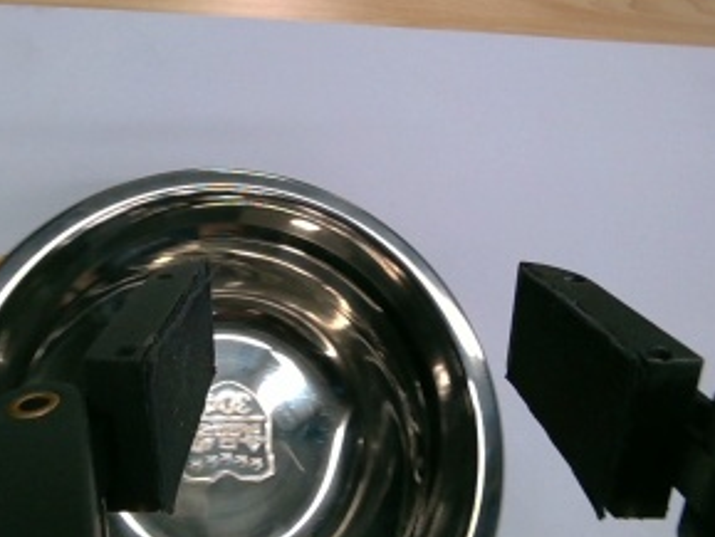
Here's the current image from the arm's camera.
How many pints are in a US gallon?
Eight pints
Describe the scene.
A shiny metal bowl with a stamped mark in its base sits on a pale, plain surface. Two black gripper fingers reach into view, one over the bowl and the other to its right. A strip of light wood runs along the top edge.
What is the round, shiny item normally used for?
Holding or mixing food
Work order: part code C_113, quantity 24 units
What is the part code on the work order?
The part code is C_113.
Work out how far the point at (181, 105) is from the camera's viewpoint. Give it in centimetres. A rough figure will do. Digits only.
22
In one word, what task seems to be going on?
Grasping
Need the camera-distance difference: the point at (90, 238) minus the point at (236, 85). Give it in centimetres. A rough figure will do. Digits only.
-10
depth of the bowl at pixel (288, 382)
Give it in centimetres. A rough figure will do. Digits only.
18
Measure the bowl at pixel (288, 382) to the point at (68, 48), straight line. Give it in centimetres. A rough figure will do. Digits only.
17
